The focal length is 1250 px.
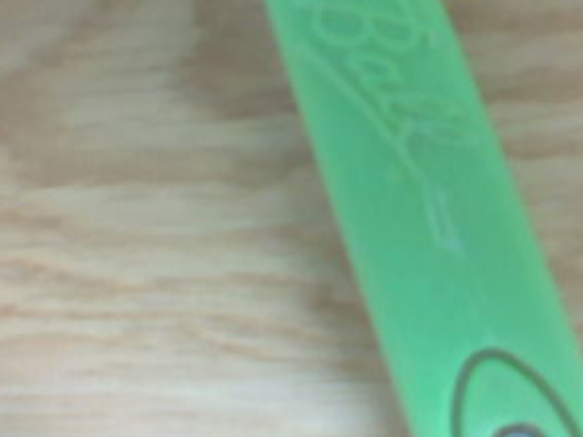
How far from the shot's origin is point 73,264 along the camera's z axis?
0.155 m

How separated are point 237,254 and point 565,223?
4.0 cm

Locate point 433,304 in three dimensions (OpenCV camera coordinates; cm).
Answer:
(1.5, 0.9, 13.2)

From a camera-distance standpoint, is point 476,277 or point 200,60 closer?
point 476,277

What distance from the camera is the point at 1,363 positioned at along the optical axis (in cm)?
15.5

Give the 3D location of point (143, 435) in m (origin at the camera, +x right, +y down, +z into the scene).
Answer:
(-0.018, 0.027, 0.156)

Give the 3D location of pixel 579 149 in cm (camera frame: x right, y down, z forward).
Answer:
(3.5, -0.8, 15.1)

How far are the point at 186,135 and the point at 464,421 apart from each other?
0.162ft

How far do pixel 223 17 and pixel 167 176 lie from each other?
21 mm

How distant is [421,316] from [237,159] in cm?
3.4

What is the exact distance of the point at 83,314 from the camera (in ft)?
0.509

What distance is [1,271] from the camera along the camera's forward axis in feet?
0.507

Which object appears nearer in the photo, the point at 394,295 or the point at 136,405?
the point at 394,295

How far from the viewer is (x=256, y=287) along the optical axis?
154mm

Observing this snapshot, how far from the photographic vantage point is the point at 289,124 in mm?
153

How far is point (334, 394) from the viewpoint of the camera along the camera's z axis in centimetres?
15.5

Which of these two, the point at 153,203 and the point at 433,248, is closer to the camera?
the point at 433,248

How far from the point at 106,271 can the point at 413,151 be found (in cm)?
4.4

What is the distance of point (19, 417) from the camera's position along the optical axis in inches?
6.13

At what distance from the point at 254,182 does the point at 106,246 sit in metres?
0.020

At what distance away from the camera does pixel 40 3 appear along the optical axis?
152 millimetres
